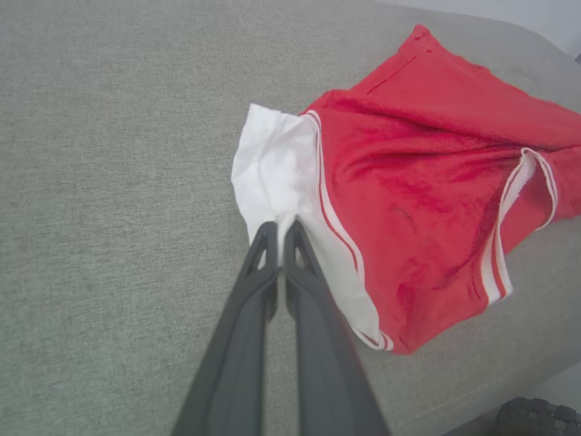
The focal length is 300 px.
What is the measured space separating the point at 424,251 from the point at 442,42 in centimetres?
31.7

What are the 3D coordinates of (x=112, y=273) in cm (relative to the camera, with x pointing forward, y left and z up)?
(17.0, 10.1, -3.1)

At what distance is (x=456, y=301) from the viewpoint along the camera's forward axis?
0.194 m

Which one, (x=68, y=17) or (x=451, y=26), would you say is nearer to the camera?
(x=68, y=17)

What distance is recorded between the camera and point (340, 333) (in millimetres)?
64

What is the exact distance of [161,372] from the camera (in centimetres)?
15.8

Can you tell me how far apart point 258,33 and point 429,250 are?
0.887 ft

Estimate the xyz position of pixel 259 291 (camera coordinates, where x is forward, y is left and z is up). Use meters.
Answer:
(0.074, 0.008, -0.018)

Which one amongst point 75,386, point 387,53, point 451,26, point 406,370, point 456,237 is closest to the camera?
point 75,386

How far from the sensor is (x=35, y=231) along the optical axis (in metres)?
0.171

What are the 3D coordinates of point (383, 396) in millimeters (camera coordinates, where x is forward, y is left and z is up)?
(182, -57, -109)

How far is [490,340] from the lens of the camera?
21.1 cm

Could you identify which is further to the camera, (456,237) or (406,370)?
(456,237)

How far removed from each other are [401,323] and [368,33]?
333 millimetres

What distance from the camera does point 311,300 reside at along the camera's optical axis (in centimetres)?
7.1

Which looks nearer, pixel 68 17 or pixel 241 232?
pixel 241 232

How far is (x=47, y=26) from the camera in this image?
25.8 centimetres

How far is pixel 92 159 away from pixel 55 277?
0.079m

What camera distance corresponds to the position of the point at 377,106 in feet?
0.806

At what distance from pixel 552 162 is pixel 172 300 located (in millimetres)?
314

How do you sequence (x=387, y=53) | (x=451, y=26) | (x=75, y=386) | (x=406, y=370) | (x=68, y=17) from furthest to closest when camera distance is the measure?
(x=451, y=26), (x=387, y=53), (x=68, y=17), (x=406, y=370), (x=75, y=386)

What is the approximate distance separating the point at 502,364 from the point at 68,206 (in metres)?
0.309

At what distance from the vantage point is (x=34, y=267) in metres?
0.163
